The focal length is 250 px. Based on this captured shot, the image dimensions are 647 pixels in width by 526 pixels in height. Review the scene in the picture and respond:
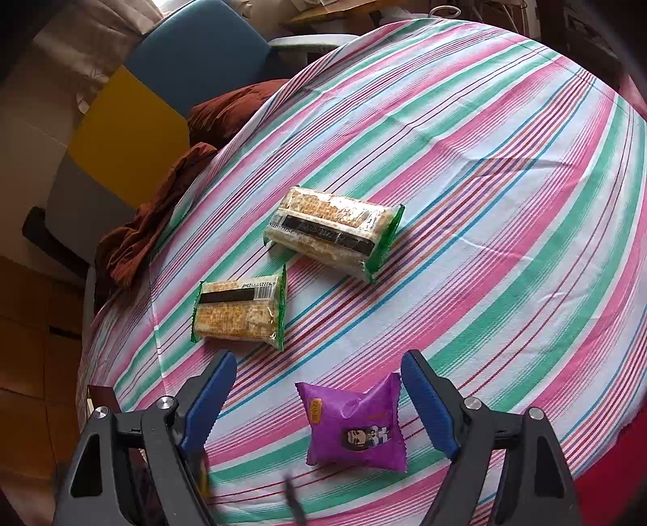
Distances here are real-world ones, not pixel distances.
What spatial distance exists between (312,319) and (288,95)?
1.020 ft

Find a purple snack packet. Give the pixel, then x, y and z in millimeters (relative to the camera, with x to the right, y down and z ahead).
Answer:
(356,429), at (19, 74, 109)

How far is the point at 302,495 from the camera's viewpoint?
12.9 centimetres

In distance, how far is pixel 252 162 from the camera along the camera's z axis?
27.1cm

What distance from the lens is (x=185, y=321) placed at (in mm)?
241

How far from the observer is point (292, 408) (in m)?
0.158

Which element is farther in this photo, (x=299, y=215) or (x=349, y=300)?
(x=299, y=215)

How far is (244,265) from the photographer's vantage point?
8.78 inches

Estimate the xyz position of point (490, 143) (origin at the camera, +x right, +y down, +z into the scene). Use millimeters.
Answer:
(142, -115, 144)

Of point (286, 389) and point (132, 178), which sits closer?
point (286, 389)

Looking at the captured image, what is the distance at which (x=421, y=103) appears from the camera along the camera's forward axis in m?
0.186

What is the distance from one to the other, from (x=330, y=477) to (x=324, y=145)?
0.284 metres

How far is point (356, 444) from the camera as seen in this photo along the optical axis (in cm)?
10.6

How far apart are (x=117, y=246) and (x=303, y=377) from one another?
0.357 metres

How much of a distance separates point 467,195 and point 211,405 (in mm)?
195

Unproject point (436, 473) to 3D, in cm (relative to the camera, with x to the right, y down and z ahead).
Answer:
(6.9, 11.1, 10.1)

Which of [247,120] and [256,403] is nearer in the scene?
[256,403]

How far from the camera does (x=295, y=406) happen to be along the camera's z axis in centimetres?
15.8
